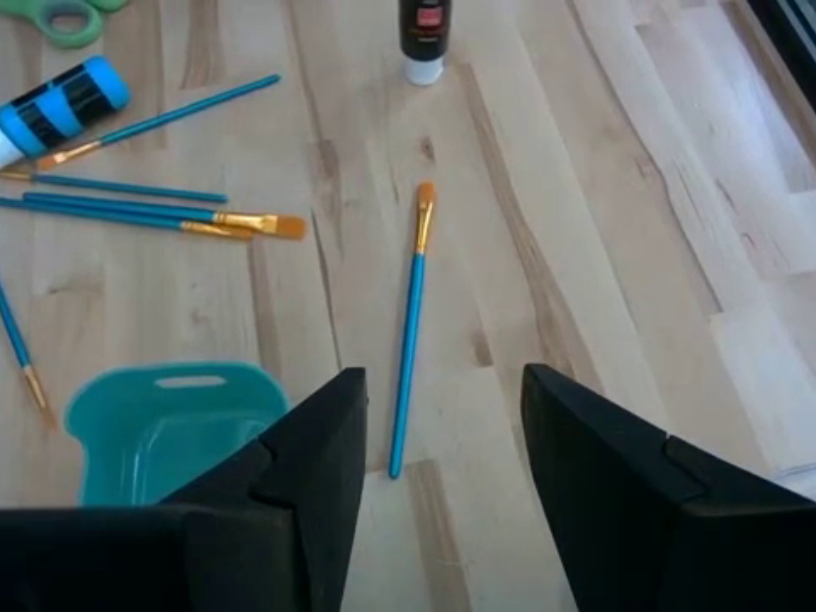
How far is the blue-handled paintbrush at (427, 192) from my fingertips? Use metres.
0.266
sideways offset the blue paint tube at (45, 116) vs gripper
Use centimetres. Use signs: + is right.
-23.9
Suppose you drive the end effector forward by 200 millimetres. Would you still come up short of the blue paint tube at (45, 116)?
Yes
